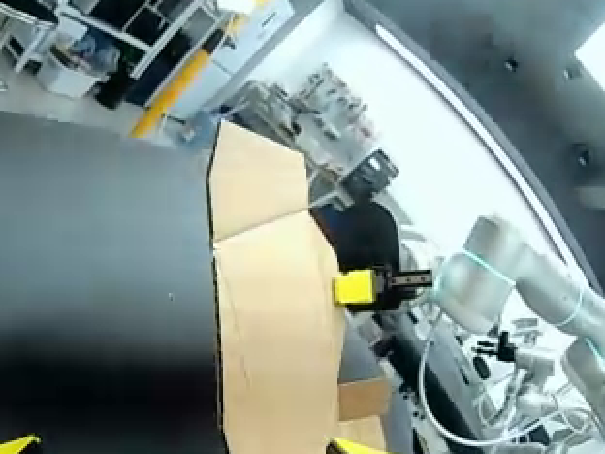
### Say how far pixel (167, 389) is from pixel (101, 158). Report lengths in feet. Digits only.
1.0

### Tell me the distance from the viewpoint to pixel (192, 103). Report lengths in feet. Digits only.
14.1

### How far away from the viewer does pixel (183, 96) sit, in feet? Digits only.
13.2

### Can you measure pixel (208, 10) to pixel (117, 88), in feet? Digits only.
3.9

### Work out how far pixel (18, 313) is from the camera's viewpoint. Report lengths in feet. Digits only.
0.7

